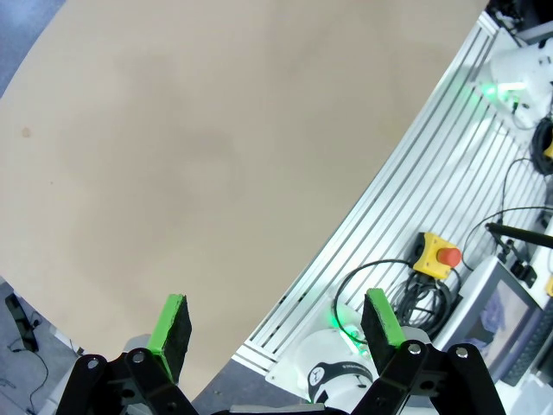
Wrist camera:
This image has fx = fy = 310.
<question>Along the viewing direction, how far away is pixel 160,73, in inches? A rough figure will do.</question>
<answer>Pixel 160,73 is at a depth of 16 in.</answer>
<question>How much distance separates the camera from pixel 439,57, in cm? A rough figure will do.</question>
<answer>Pixel 439,57 has a depth from the camera of 44 cm.</answer>
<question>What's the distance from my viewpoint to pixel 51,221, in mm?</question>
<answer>The camera sees pixel 51,221 at a depth of 413 mm.</answer>
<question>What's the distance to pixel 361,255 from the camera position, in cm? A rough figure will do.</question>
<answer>Seen from the camera, pixel 361,255 lies at a depth of 62 cm.</answer>
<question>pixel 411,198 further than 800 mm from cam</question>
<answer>no</answer>
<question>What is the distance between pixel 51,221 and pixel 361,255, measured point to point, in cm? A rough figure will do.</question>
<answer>distance from pixel 51,221 to pixel 361,255 is roughly 58 cm</answer>
